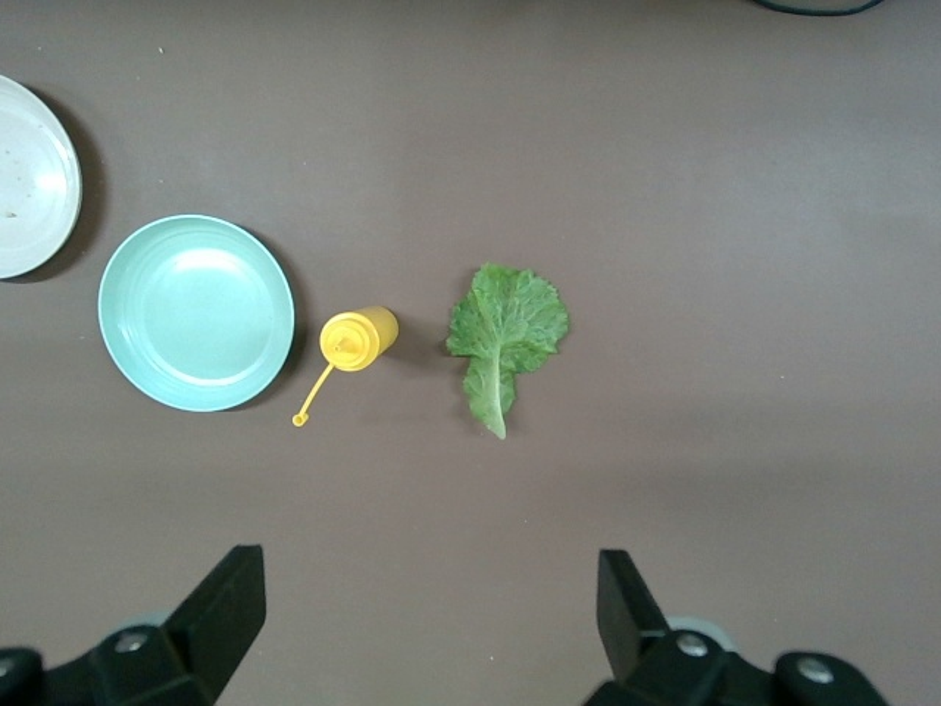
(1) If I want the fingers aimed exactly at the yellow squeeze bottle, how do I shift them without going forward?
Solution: Left by 3.0 in; up by 1.6 in.
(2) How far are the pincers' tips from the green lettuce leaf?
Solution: Approx. 16.8 in.
